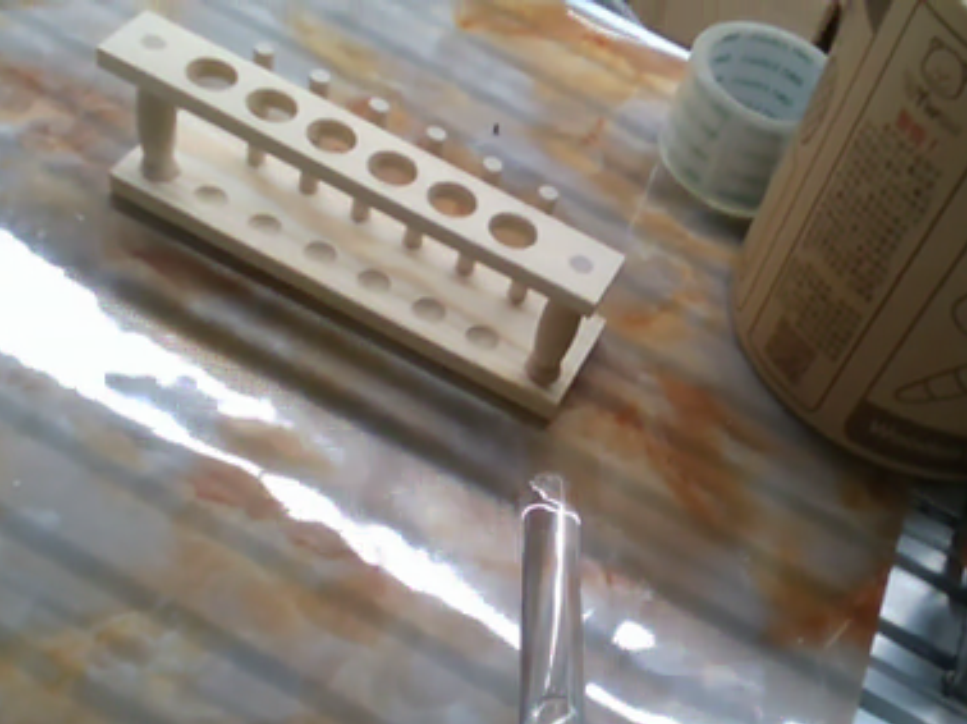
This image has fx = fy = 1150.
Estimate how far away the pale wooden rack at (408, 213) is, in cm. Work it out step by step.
Physical span: about 23.5 cm
Opposite edges: (136, 87), (600, 331)
Span in pixels = sqrt((600 - 136)^2 + (331 - 87)^2) = 524 px
Distance = focal length * physical span / span in pixels = 1150 * 23.5 / 524 = 51.6 cm
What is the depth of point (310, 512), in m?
0.478
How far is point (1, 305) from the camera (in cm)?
49.7
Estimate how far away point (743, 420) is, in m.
0.571
